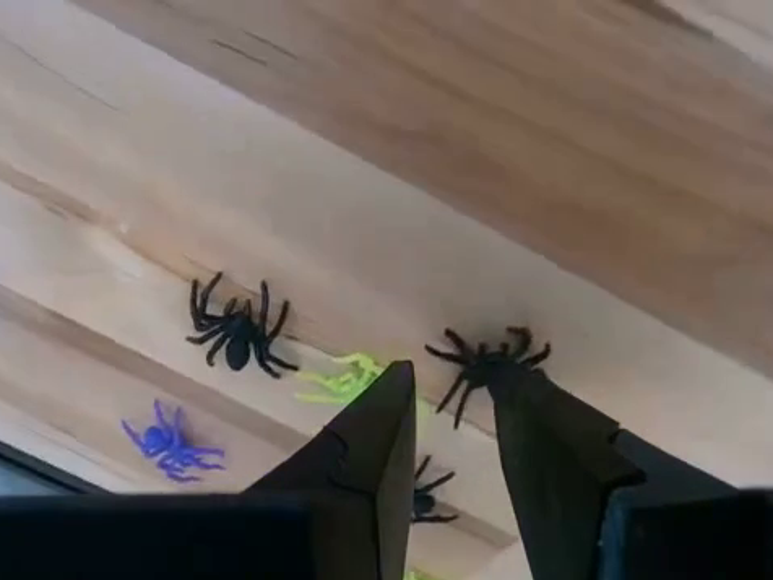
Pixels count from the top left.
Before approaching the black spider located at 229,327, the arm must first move 2.2 inches left and 0.0 inches up.
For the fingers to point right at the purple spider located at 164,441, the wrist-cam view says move down.
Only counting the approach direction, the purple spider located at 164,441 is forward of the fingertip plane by 2.0 inches.
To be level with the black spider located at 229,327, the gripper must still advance 1.0 inches.
